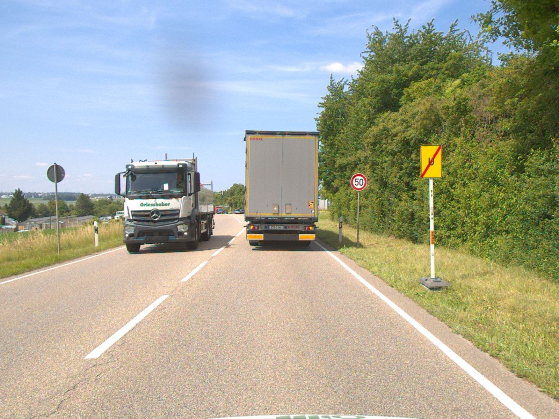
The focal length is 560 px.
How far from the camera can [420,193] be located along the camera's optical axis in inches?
804

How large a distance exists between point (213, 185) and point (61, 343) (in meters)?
23.4

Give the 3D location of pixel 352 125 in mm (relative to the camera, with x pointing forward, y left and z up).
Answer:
(40830, -5306, 5813)

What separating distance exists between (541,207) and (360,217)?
20848 millimetres

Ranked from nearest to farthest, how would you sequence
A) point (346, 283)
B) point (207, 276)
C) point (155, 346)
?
point (155, 346) < point (346, 283) < point (207, 276)

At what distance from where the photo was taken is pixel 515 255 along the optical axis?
1249 centimetres

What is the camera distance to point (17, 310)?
892cm

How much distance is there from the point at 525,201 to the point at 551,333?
6371 mm

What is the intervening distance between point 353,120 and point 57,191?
33.0 m

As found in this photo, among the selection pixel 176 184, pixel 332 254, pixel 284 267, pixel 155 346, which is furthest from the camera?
pixel 176 184

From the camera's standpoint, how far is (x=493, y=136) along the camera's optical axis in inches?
672

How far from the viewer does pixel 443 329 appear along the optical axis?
7.22 meters

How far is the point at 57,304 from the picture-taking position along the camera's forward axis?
30.9 feet

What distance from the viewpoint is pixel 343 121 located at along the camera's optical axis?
164 feet

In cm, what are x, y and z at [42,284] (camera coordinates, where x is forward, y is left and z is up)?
(1241, 517, -156)

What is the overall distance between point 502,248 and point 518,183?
1487 mm

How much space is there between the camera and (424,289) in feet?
33.6

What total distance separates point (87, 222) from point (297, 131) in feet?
48.4

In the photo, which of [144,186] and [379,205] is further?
[379,205]

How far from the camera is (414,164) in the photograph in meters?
22.0

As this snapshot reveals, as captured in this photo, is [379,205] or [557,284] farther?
[379,205]

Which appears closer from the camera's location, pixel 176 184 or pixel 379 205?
pixel 176 184

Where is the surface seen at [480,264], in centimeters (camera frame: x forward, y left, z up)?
(1246, -448, -116)
